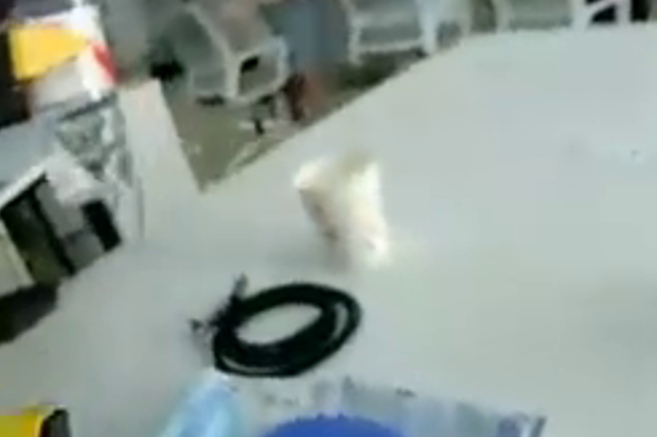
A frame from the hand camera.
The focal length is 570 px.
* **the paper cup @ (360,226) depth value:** 45 centimeters
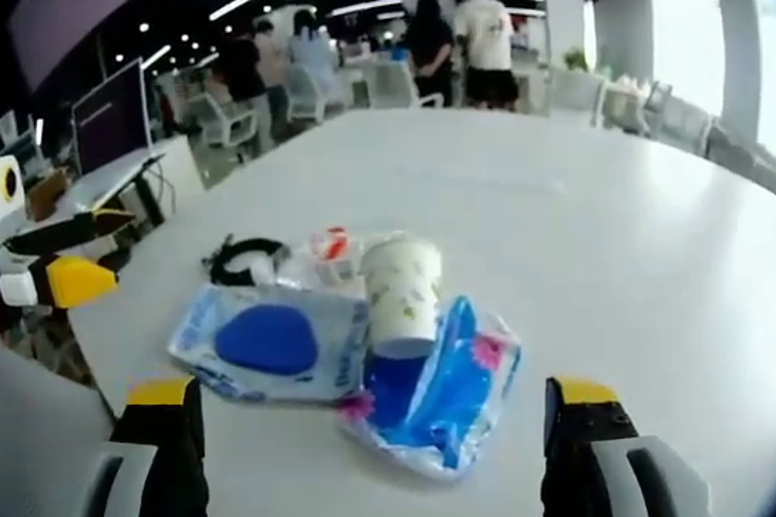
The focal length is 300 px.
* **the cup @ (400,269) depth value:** 23 centimeters
